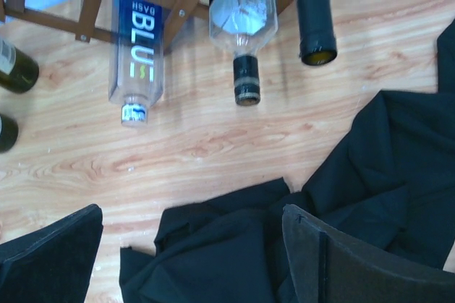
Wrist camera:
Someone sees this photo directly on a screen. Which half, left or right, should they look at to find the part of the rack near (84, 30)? Left.
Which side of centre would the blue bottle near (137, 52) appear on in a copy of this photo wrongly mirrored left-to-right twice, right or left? Left.
